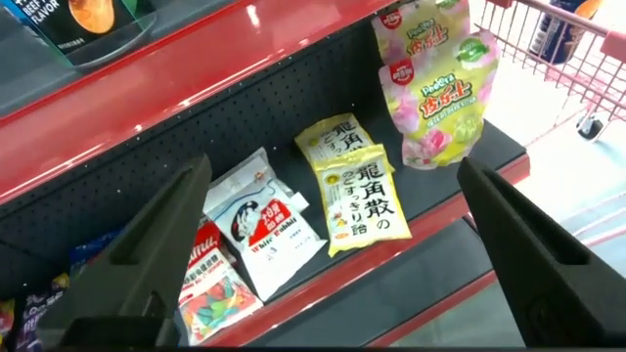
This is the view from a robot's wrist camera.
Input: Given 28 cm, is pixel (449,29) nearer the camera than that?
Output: No
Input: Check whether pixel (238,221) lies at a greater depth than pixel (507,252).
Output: Yes
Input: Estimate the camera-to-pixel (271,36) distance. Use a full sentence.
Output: Looking through the camera, pixel (271,36) is about 19.5 cm away.
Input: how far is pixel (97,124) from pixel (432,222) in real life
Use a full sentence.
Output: The distance separating pixel (432,222) and pixel (97,124) is roughly 49.1 cm.
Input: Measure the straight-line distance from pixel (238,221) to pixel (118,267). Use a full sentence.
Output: A straight line from pixel (238,221) to pixel (118,267) would be 48.2 cm long.
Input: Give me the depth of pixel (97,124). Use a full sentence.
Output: The camera is separated from pixel (97,124) by 18.6 cm.
